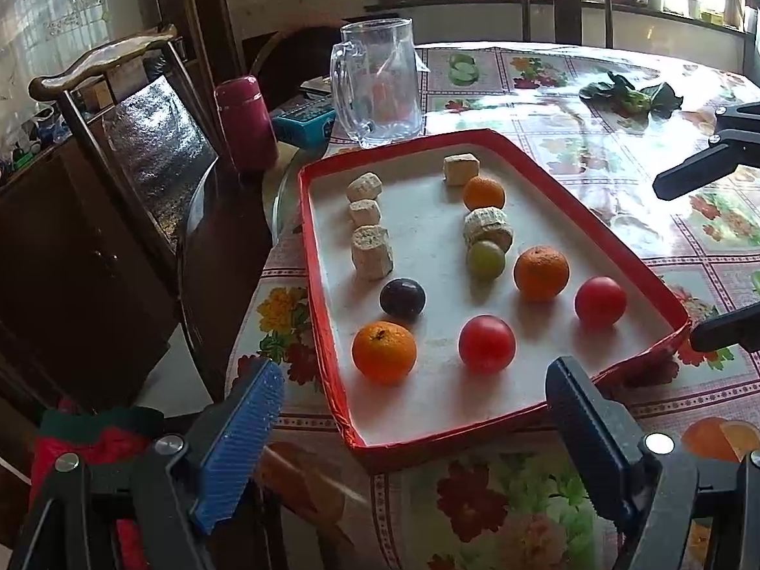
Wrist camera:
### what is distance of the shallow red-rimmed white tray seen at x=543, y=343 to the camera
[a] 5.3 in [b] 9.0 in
[b] 9.0 in

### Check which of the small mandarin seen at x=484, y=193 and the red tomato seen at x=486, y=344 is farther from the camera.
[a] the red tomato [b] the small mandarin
[b] the small mandarin

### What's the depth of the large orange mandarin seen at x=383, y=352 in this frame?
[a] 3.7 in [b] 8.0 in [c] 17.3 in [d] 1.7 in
[b] 8.0 in

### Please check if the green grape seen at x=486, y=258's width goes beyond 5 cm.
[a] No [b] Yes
[a] No

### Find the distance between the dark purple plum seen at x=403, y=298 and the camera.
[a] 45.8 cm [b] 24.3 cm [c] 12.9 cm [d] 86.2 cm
[b] 24.3 cm

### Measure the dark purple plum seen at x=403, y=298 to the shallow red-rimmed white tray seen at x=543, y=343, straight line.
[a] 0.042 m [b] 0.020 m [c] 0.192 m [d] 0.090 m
[d] 0.090 m

